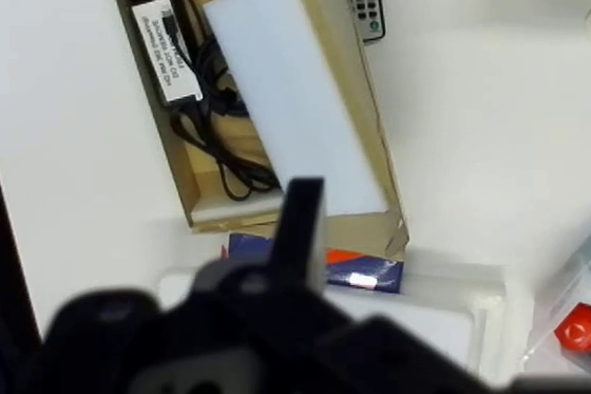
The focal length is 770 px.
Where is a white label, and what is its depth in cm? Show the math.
Location: (176, 79)
Endpoints: (150, 1), (183, 98)
Size in the image = sqrt((183 - 150)^2 + (98 - 1)^2) = 102 px
Actual size ≈ 10.2 cm
Distance from the camera = focal length * actual size / size in the image = 770 * 10.2 / 102 = 77.0 cm
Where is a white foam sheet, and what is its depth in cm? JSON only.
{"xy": [256, 16], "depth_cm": 71.7}
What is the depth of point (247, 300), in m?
0.110
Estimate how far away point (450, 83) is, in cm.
80.0
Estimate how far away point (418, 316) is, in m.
0.835
